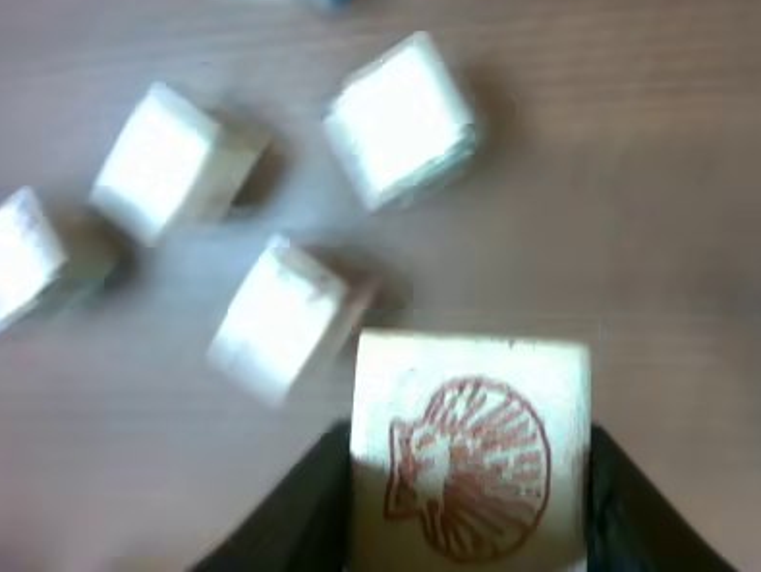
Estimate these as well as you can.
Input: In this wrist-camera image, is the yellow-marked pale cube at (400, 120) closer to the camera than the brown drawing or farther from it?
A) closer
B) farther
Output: B
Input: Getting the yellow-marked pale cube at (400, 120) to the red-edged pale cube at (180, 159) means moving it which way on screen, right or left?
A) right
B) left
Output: B
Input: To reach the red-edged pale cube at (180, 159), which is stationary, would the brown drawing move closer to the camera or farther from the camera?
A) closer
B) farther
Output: B
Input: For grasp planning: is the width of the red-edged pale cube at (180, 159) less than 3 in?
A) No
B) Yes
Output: B
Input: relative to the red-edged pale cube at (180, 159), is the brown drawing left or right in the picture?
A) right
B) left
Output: A
